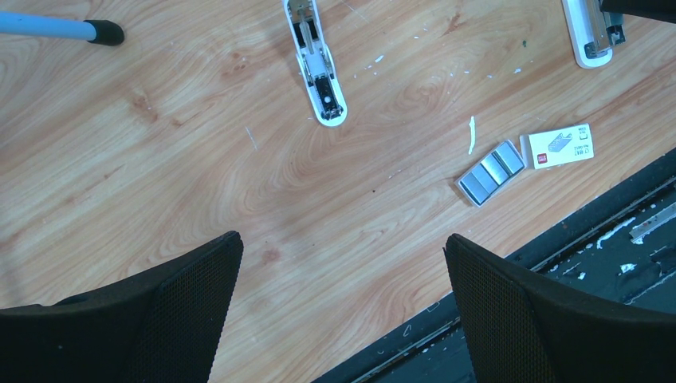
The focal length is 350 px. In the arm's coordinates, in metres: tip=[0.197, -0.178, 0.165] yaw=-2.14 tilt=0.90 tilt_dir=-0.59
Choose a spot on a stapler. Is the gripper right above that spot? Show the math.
Stapler: at (313, 53)
Going straight down, the gripper lands at: (338, 220)
Error right in the picture: about -0.023 m
Error up in the picture: about 0.135 m
Picture right, in the arm's axes = (cos(yaw), sin(yaw)) = (cos(-2.14), sin(-2.14)) = (-0.539, -0.842)
Picture up, in the arm's axes = (-sin(yaw), cos(yaw)) = (0.842, -0.539)
Move = error right * picture right + error up * picture up = -0.023 * (-0.539, -0.842) + 0.135 * (0.842, -0.539) = (0.126, -0.053) m
Target = tip + move = (0.197, -0.178) + (0.126, -0.053) = (0.323, -0.231) m
Length of the move = sqrt(0.126^2 + (-0.053)^2) = 0.137 m
Lined up (within 0.02 m)? 0.137 >= 0.02, so no
